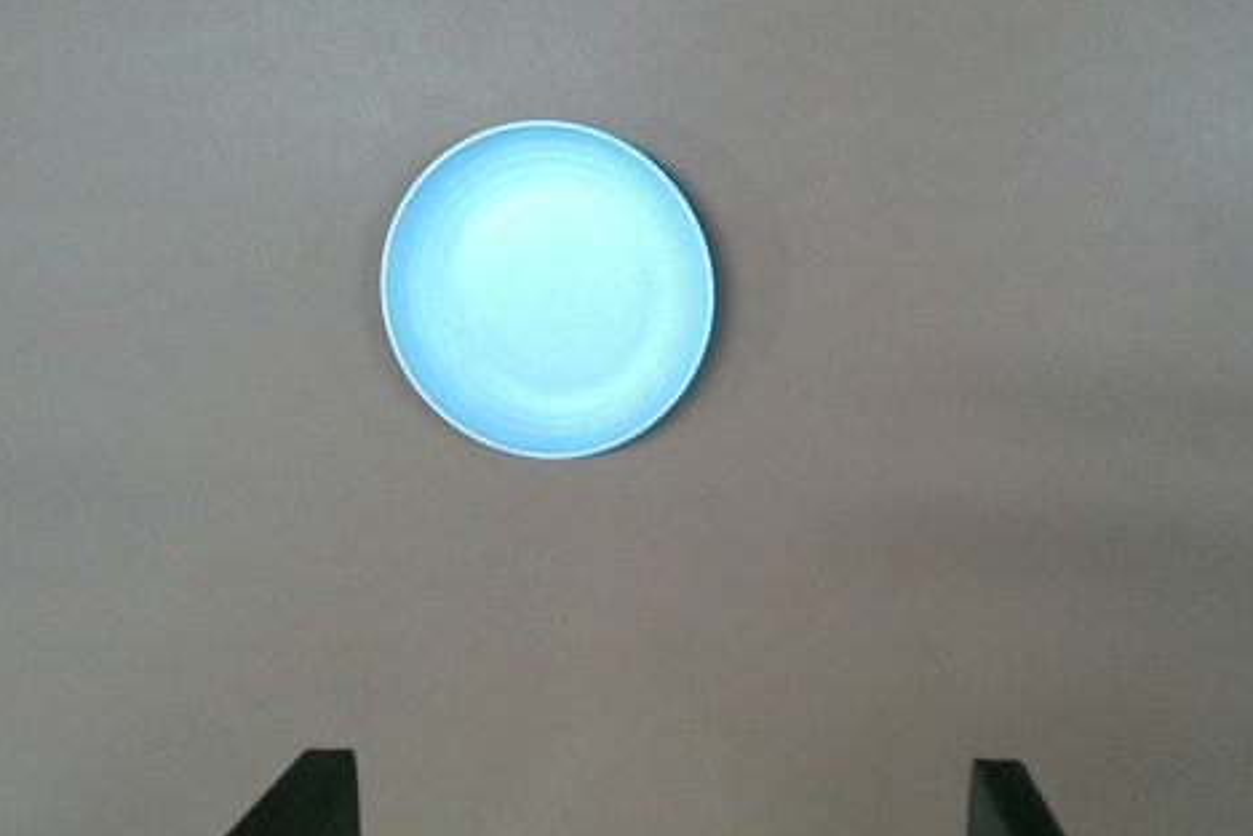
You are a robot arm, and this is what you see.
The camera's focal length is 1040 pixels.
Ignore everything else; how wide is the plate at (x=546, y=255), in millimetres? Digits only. 197
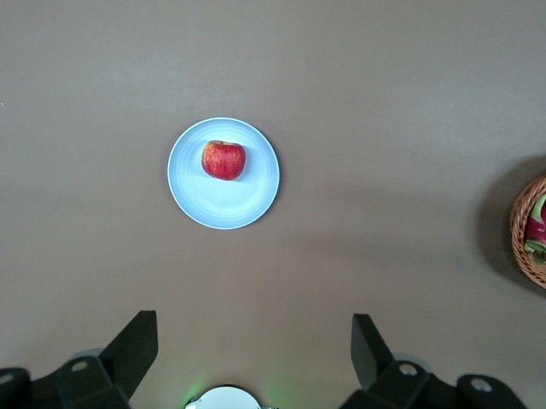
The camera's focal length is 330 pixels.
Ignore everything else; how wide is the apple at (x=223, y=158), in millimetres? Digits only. 70
